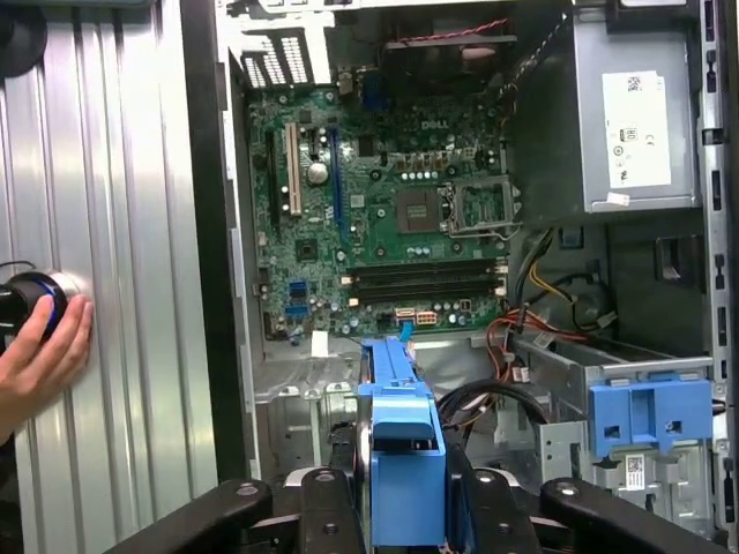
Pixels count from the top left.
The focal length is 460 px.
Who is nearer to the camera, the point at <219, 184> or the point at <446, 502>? The point at <446, 502>.
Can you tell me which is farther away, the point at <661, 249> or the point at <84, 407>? The point at <84, 407>.
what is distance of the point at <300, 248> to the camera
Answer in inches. Around 17.4 inches.
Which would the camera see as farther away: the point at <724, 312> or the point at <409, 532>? The point at <724, 312>.
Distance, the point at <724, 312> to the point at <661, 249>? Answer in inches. Around 2.3 inches.
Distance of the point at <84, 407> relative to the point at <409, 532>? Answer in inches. Around 17.9 inches.
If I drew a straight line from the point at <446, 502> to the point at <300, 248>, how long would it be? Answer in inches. Around 13.4 inches.
